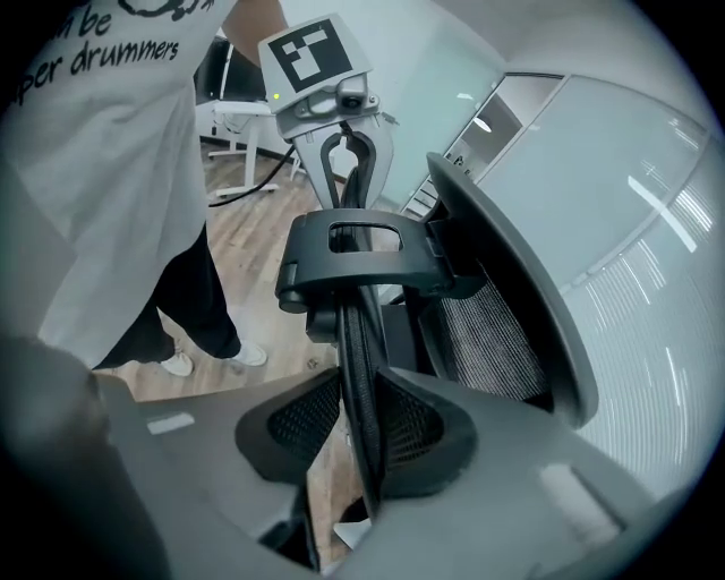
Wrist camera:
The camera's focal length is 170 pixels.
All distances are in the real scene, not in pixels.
The distance from the spot at (x=442, y=136) to the spot at (x=267, y=262) is 2.52 metres.
The distance from the spot at (x=264, y=190) to the spot at (x=259, y=335) is 1.57 metres.
The distance from the spot at (x=301, y=195) to the spot at (x=407, y=139) is 1.52 metres.
The image puts the spot at (x=259, y=335) at a depth of 0.96 metres.
The spot at (x=325, y=350) has a depth from the camera of 1.10 metres.
Measured from the camera, the spot at (x=407, y=139) is 1.75 metres away.
The spot at (x=301, y=195) and the spot at (x=267, y=262) differ in depth, and the closer of them is the spot at (x=267, y=262).
In camera coordinates, the spot at (x=442, y=136) has a depth of 1.66 metres.
